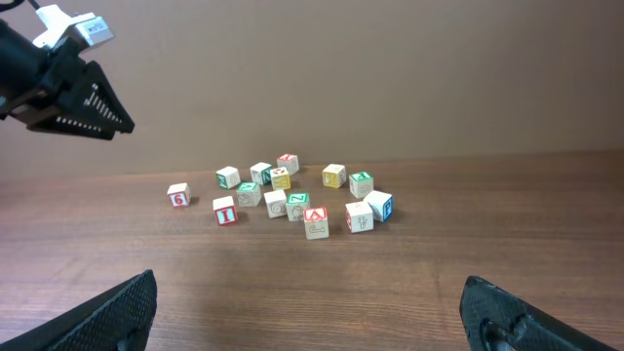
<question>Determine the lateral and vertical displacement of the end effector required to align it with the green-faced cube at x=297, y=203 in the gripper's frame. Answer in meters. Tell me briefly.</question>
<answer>It's 0.018 meters left and 0.156 meters down.</answer>
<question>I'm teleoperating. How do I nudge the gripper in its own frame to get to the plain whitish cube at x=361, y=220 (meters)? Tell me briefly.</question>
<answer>You'd move 0.067 meters right, 0.156 meters down and 0.282 meters forward.</answer>
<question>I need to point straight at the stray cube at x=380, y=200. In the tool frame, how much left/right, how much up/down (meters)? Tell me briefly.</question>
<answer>Move 0.097 meters right and 0.142 meters down.</answer>
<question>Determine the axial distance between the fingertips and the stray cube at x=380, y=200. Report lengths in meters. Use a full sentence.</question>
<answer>The approach-axis offset between the TCP and the stray cube at x=380, y=200 is 0.311 meters.</answer>
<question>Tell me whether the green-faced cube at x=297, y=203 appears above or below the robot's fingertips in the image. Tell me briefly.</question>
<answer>In the image, the green-faced cube at x=297, y=203 is above the robot's fingertips.</answer>
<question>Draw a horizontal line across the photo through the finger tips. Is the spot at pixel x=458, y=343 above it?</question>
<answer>No.</answer>
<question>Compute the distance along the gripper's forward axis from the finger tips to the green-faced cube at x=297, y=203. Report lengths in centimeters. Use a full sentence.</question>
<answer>The gripper's remaining advance to be level with the green-faced cube at x=297, y=203 is 32.7 centimeters.</answer>
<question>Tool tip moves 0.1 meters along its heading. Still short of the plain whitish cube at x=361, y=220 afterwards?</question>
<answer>Yes.</answer>
